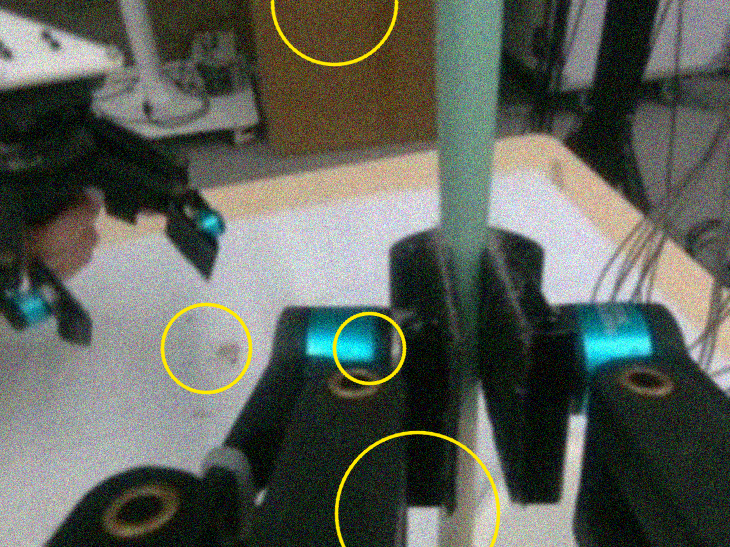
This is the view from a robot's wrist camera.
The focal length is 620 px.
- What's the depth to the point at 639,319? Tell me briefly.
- The depth is 8.2 cm.
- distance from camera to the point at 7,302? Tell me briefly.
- The camera is 27.9 cm from the point at 7,302.
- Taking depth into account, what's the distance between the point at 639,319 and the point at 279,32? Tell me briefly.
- approx 187.0 cm
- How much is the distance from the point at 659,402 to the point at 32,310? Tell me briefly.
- Around 27.7 cm.
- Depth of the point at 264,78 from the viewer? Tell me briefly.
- About 186.5 cm from the camera.
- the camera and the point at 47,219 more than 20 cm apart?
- Yes
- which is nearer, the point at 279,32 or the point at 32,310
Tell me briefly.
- Should be the point at 32,310.
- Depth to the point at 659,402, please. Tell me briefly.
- I'd say 6.4 cm.
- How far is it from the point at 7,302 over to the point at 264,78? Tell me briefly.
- 170.0 cm or so.
